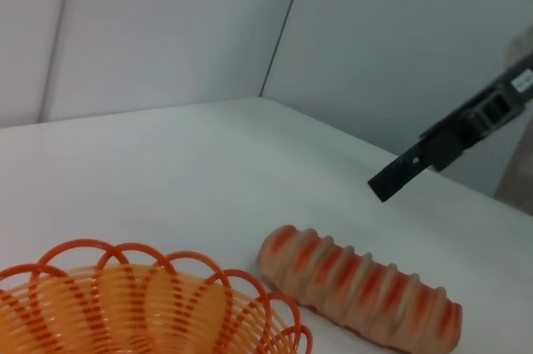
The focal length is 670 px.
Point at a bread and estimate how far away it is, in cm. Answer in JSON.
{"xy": [382, 302], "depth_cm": 41.6}
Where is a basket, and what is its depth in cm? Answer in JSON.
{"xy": [123, 341], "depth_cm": 33.1}
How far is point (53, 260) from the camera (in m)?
0.40
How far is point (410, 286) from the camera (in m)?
0.43
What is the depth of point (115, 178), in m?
0.54
